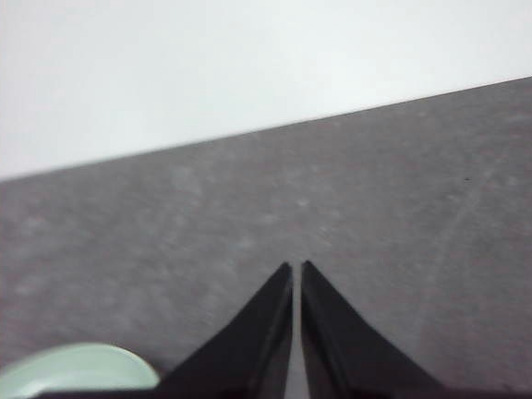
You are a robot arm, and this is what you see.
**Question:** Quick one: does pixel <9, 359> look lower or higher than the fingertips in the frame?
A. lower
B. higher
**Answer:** A.

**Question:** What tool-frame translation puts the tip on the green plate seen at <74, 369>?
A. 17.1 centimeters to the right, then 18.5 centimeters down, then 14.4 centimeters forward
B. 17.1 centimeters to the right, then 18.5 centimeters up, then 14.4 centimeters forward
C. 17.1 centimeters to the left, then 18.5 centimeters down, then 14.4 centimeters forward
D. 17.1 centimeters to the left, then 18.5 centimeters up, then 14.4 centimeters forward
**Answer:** C.

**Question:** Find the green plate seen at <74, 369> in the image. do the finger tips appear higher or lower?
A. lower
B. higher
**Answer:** B.

